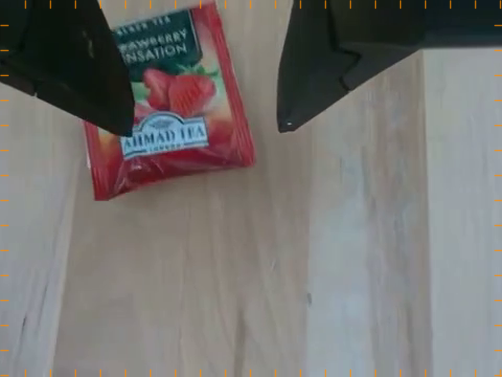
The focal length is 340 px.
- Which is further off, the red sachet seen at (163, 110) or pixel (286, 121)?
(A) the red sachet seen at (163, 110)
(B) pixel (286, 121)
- A
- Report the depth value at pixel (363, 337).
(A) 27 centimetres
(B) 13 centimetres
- B
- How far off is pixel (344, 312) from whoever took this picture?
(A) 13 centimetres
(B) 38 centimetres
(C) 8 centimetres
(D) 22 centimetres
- A
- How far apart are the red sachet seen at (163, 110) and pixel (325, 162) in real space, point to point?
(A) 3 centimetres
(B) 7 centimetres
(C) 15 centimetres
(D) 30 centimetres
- B
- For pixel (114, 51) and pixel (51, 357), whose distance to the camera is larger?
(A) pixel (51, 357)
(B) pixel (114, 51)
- A
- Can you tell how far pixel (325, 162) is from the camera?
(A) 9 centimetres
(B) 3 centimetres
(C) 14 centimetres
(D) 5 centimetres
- C
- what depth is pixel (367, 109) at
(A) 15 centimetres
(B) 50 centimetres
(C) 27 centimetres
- A
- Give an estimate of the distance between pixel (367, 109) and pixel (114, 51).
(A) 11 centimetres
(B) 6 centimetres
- A
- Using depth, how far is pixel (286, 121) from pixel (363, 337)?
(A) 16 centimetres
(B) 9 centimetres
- B
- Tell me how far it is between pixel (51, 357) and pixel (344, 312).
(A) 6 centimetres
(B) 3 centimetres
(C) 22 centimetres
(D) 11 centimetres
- D
